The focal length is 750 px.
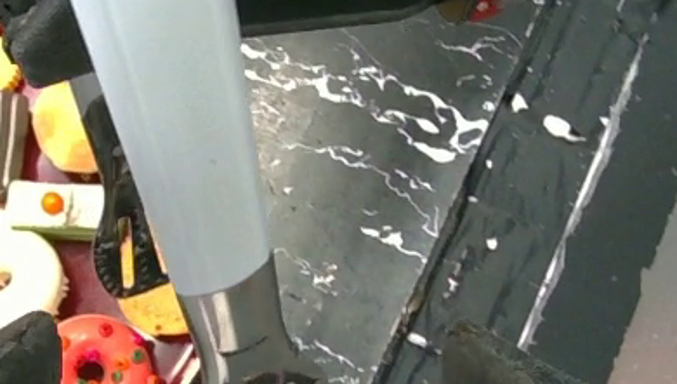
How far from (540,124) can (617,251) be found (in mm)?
93

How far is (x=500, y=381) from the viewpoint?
0.369ft

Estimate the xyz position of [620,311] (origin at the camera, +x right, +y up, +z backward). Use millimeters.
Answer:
(170, -74, -473)

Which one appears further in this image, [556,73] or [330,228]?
[556,73]

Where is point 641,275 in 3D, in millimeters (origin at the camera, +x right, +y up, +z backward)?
(185, -52, -480)

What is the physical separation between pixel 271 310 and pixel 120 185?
0.05 m

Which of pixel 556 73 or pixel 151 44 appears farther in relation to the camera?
pixel 556 73

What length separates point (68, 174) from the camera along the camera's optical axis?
46.3 centimetres

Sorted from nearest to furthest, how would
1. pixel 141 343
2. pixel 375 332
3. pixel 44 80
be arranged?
pixel 44 80
pixel 141 343
pixel 375 332

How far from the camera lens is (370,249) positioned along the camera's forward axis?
47.2cm

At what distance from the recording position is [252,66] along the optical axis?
50.0cm

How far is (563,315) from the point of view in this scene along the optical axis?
0.47 m

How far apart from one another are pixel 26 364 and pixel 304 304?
343 mm

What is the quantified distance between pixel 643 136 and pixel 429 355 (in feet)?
0.65

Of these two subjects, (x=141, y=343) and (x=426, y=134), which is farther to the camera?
(x=426, y=134)

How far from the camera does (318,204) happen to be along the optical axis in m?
0.48

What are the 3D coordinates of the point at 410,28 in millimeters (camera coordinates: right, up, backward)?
(46, 108, -516)

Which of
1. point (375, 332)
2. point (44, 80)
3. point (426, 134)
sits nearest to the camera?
point (44, 80)

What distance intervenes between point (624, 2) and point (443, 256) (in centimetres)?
21.7

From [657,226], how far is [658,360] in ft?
0.27

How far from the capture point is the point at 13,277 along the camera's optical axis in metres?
0.41

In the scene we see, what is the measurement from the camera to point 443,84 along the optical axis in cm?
50.7

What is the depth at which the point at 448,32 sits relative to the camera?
51.7 centimetres
